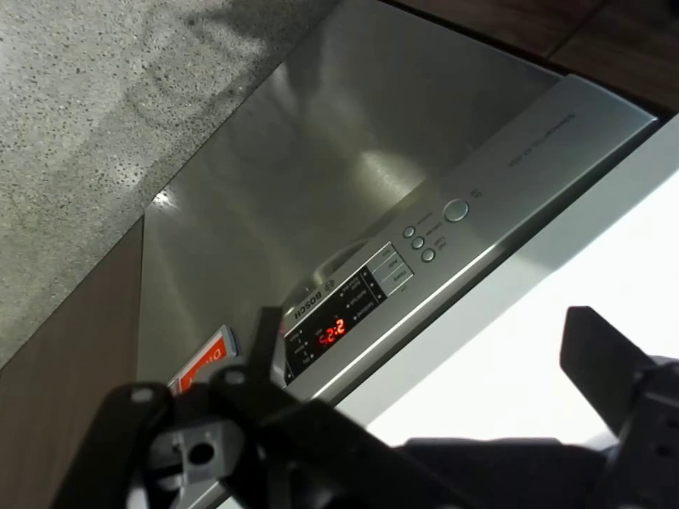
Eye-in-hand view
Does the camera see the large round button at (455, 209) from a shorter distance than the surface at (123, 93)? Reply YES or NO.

YES

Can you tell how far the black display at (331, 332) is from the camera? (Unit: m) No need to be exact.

0.45 m

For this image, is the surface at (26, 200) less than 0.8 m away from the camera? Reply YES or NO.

NO

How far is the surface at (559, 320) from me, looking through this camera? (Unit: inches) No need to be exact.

15 in

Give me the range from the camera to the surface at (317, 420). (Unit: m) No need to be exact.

0.09 m

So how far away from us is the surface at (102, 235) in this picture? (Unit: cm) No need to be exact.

116 cm

